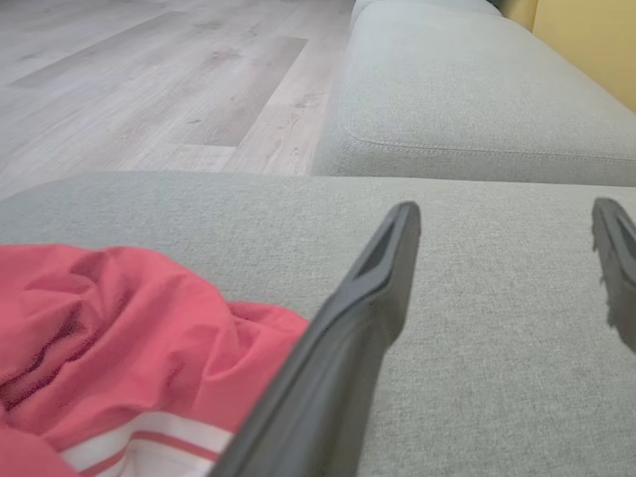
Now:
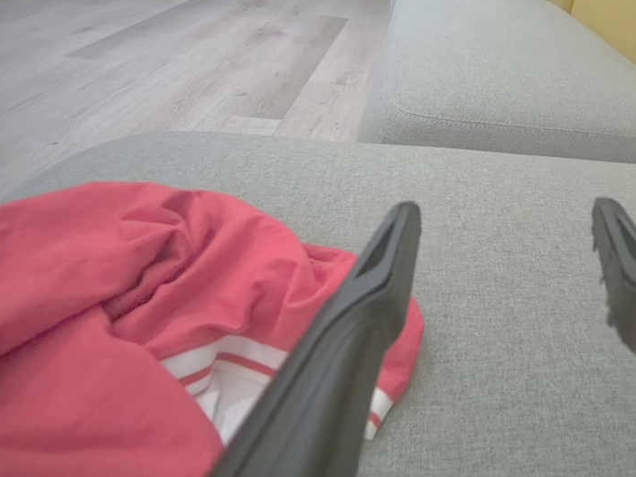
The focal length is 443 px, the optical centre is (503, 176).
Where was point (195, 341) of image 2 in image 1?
[103, 426]
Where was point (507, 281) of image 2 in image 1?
[457, 325]
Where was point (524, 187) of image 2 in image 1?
[479, 218]
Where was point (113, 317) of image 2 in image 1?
[9, 404]
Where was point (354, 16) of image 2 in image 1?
[315, 37]
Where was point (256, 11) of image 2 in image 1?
[211, 33]
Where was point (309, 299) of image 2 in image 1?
[232, 369]
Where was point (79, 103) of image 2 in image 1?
[18, 136]
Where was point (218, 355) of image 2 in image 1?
[133, 435]
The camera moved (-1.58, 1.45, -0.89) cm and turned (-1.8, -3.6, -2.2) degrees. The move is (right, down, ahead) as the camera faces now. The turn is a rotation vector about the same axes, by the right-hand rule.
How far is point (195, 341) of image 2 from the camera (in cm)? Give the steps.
In image 1: (103, 426)
Lens distortion: too large to triangulate
Depth by eye ≈ 17.3 cm
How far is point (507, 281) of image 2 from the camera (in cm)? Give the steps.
In image 1: (457, 325)
Lens distortion: small
Corrected for the turn = (457, 325) rotated by (1.8, 3.6, 2.2) degrees = (480, 308)
Parallax in x = 480 − 507 = -27 px
Pixels from centre = 480 − 503 = -23 px
Depth = (focal length × move right − pixels from centre × move ahead) / parallax = (443 × (-1.58) − (-23) × (-0.89)) / (-27) = (-699.94 − 20.47) / (-27) = -720.41 / (-27) = 26.7 cm
